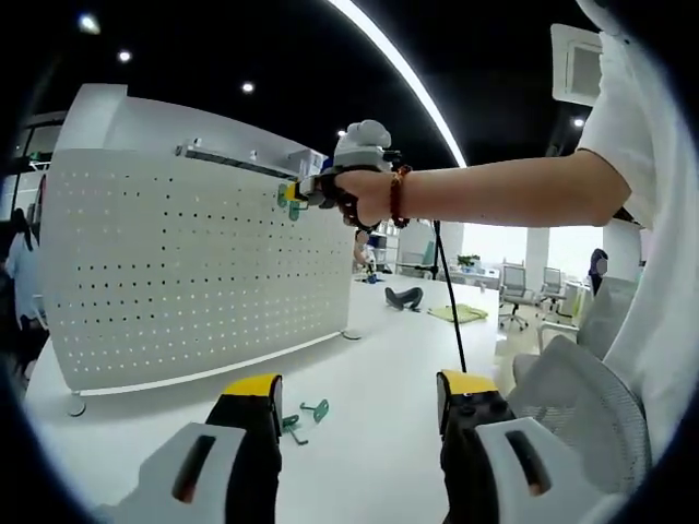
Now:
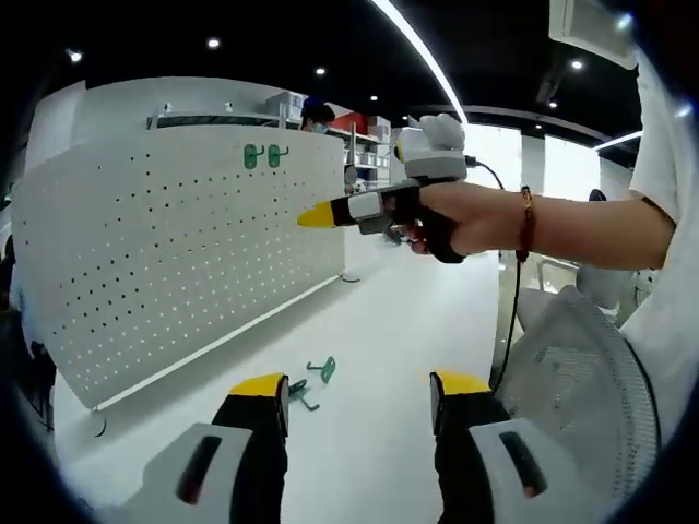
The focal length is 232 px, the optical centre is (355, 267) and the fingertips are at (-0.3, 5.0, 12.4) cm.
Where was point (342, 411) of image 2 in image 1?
[334, 450]
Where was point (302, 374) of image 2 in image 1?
[295, 411]
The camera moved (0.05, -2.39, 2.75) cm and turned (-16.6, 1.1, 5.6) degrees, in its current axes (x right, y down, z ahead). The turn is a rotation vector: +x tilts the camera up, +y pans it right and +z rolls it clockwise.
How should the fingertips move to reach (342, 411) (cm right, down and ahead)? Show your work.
Match in image 1: (334, 450)
Lens distortion: too large to triangulate
Depth ~ 25.3 cm
Right of the camera ~ -1.6 cm
Down from the camera ~ 18.3 cm
From the fingertips = (right, down, depth) - fingertips = (-1.6, 18.3, 25.3) - (-0.3, 5.0, 12.4) = (-1.3, 13.3, 12.9) cm
Between the fingers? no
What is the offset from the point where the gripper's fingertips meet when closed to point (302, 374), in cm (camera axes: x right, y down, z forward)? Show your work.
Match in image 1: (295, 411)
Lens distortion: too large to triangulate
Depth ~ 31.1 cm
Right of the camera ~ -7.8 cm
Down from the camera ~ 15.9 cm
From the fingertips = (right, down, depth) - fingertips = (-7.8, 15.9, 31.1) - (-0.3, 5.0, 12.4) = (-7.5, 10.9, 18.7) cm
Between the fingers? no
